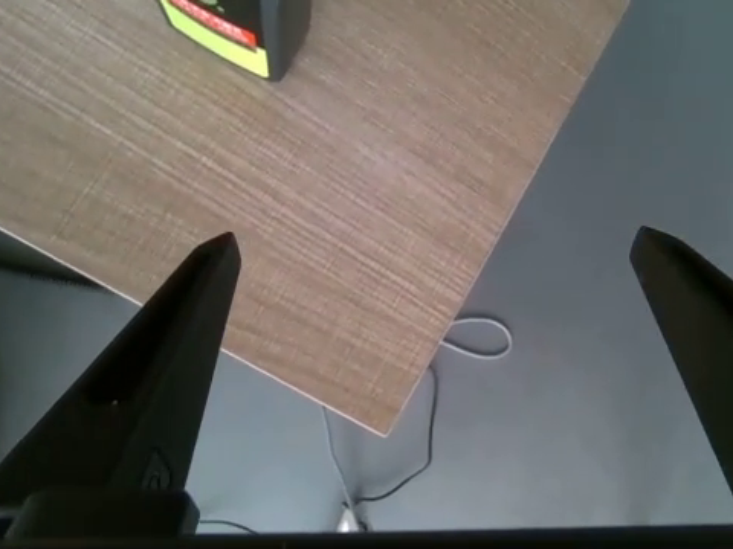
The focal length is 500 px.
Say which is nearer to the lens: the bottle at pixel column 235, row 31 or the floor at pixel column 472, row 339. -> The bottle
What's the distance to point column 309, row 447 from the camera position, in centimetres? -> 96.7 cm
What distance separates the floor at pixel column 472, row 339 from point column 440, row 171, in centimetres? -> 74.9 cm
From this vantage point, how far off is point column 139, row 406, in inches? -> 3.1 in
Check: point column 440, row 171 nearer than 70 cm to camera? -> Yes
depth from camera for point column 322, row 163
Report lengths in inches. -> 10.6 in
